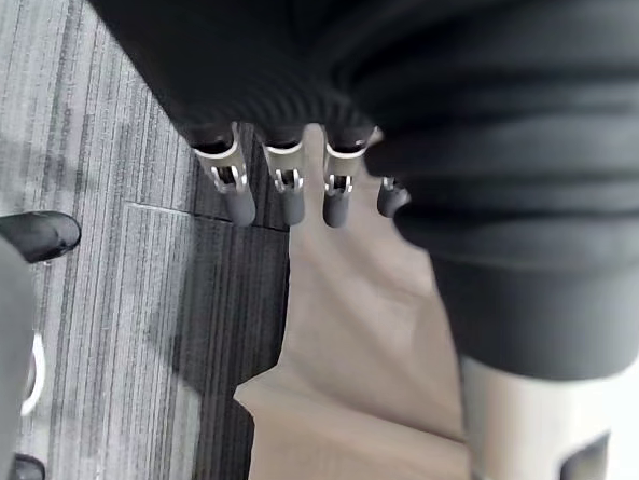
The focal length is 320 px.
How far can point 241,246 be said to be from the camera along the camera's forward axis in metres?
0.599

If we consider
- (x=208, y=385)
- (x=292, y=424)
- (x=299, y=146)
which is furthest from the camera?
(x=208, y=385)

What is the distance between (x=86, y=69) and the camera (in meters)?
0.489

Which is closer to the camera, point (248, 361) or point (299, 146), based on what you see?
point (299, 146)

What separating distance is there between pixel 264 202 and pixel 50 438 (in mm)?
492

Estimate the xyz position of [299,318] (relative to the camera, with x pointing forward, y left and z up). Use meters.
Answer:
(0.485, 0.031, -0.119)

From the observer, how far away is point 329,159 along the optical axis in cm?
14.6

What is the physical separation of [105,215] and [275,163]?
18.20 inches

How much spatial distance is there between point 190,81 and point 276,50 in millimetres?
25

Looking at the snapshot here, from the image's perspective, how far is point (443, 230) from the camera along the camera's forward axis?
58 mm

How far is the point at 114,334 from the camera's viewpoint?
0.504 m

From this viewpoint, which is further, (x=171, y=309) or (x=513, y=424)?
(x=171, y=309)

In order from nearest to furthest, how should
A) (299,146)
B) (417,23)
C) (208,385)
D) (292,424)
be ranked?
(417,23) → (299,146) → (292,424) → (208,385)

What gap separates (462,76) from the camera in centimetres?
4.8

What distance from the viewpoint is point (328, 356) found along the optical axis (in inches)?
17.46

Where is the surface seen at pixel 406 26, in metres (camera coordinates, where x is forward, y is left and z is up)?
(0.049, -0.013, 0.031)

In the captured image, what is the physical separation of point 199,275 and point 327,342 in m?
0.259

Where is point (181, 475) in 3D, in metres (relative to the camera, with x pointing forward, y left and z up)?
(0.548, 0.239, -0.408)

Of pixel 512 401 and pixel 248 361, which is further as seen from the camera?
pixel 248 361

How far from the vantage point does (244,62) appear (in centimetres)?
6.7

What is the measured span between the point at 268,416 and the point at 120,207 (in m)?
0.386

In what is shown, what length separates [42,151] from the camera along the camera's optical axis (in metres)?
0.462

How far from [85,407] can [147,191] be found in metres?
0.344
